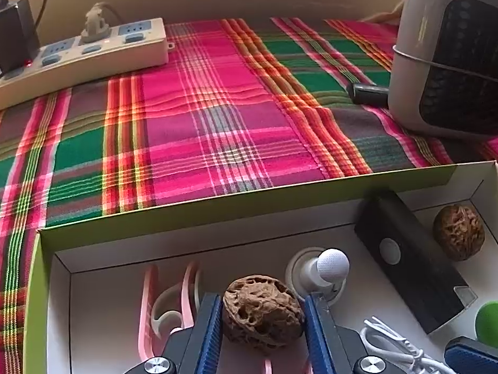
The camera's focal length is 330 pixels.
- From the camera's view, which of right or left makes the statement 'the brown walnut @ x=263, y=315 lies to the ___ of the grey portable fan @ x=465, y=54' untrue?
- right
- If a sonar at the camera pinged, whose echo would come back first, the grey portable fan @ x=465, y=54 or the brown walnut @ x=263, y=315?
- the brown walnut
- If the beige power strip @ x=60, y=70 were slid straight up to the top edge of the photo, would it still be in the left half?
- yes
- Should a gripper that must stay clear of the beige power strip @ x=60, y=70 avoid moving left from the brown walnut @ x=263, y=315, as seen by the camera?
- yes
- Sorting the brown walnut @ x=263, y=315 and the grey portable fan @ x=465, y=54 by pixel row counted from the top, smallest first, which ends up first in the list: the brown walnut @ x=263, y=315 or the grey portable fan @ x=465, y=54?
- the grey portable fan
